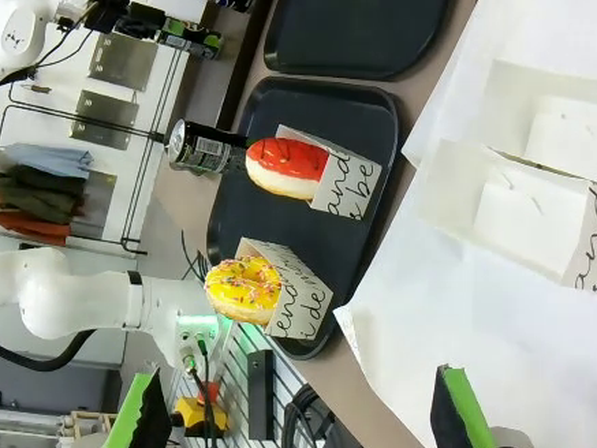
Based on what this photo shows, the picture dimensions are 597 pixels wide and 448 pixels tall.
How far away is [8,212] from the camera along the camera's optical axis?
138.49 inches

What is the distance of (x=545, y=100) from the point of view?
257 millimetres

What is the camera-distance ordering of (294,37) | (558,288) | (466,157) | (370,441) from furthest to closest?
(294,37) > (370,441) > (466,157) > (558,288)

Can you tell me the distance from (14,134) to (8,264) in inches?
124.91

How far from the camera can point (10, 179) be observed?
11.319 feet

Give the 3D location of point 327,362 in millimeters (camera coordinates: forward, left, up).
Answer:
(434, -26, -125)

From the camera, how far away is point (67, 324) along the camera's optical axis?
820 mm

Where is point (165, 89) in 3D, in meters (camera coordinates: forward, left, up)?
(3.769, 1.055, 1.082)

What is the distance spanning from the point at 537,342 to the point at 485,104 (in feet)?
0.47

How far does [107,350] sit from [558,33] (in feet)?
14.29

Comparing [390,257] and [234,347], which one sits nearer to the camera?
[390,257]

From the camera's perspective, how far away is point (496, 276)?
29.2 centimetres

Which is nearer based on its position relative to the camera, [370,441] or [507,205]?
[507,205]

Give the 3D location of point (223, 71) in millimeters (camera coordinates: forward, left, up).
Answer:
(807, 126, 259)

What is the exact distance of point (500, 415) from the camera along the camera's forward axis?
0.874ft

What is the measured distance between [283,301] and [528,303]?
0.22 m

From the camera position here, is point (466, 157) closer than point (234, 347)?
Yes

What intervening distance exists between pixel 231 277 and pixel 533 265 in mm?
281

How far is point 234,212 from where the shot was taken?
0.66 m

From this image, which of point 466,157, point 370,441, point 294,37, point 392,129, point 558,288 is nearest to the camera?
point 558,288

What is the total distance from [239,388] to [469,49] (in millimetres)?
723

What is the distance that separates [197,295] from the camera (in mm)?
972

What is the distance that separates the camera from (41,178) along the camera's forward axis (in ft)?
11.68
